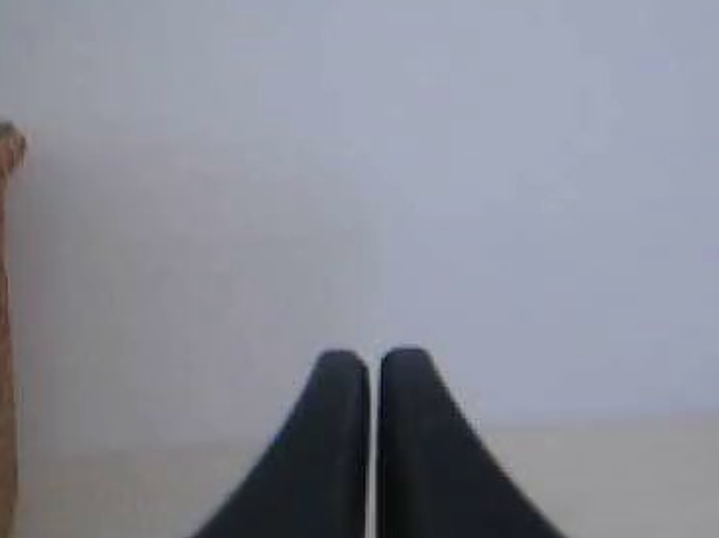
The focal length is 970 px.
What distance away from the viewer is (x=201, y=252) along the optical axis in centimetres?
67.4

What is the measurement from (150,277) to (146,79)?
5.42 inches

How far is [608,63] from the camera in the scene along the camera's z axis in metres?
0.64

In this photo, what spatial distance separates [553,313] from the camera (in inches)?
27.47

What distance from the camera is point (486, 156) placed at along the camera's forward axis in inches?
25.97

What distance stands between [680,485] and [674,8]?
30.8 centimetres

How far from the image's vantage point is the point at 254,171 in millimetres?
657

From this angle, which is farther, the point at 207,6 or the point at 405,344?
the point at 405,344

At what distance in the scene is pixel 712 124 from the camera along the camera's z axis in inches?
25.92

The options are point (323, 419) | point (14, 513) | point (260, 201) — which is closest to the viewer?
point (323, 419)

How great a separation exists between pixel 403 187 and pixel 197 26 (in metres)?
0.18

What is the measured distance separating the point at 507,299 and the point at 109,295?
27.8 cm

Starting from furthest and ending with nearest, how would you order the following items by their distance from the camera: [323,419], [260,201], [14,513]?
[260,201]
[14,513]
[323,419]

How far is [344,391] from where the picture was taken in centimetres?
10.4

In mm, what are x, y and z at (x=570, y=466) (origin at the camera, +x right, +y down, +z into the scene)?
(139, 128, 654)

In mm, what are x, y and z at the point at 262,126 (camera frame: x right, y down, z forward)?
(-66, -96, 647)

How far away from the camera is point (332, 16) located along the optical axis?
62.6 centimetres

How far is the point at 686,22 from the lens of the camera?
63.6 cm

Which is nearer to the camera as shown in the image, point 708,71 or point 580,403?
point 708,71

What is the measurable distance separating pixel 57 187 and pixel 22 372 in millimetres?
135

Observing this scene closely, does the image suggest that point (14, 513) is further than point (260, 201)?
No

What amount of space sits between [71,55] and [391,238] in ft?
0.81

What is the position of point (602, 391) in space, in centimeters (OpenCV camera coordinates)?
(17.7, 8.8, 71.8)
